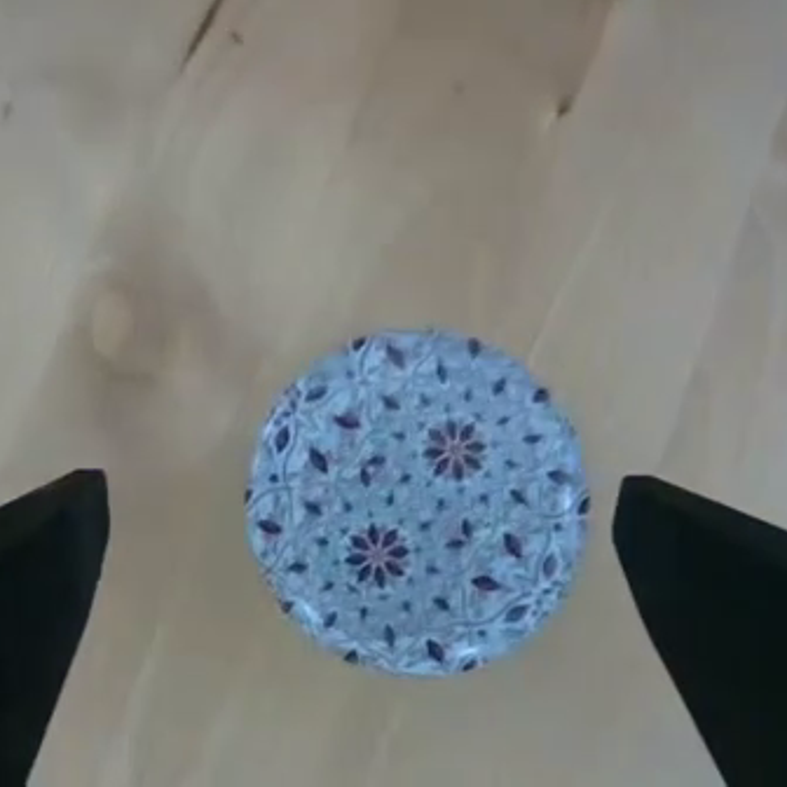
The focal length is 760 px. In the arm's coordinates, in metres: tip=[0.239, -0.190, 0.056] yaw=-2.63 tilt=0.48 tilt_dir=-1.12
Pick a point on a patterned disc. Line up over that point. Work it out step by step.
Patterned disc: at (418, 502)
Spot straight below the gripper: (340, 498)
Offset right in the image ≈ 0.014 m
Offset up in the image ≈ -0.001 m
Image right, in the arm's axes = (cos(yaw), sin(yaw)) = (cos(-2.63), sin(-2.63)) = (-0.872, -0.490)
Image up, in the arm's axes = (-sin(yaw), cos(yaw)) = (0.490, -0.872)
Move = offset right × image right + offset up × image up = 0.014 × (-0.872, -0.490) + (-0.001) × (0.490, -0.872) = (-0.013, -0.006) m
Goal = tip + move = (0.239, -0.190) + (-0.013, -0.006) = (0.226, -0.196) m
Distance to move = √((-0.013)² + (-0.006)²) = 0.014 m
Lined up already (within 0.02 m)? 0.014 < 0.02, so yes
